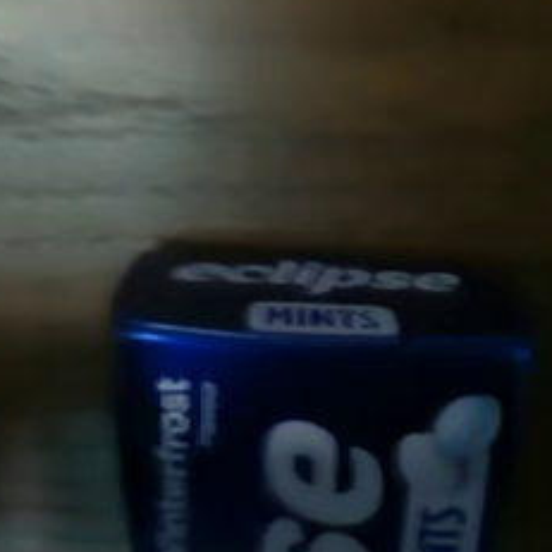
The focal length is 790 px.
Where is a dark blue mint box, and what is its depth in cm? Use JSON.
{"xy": [323, 369], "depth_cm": 7.2}
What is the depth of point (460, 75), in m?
0.083
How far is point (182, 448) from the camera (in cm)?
7.4
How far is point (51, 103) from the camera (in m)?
0.084
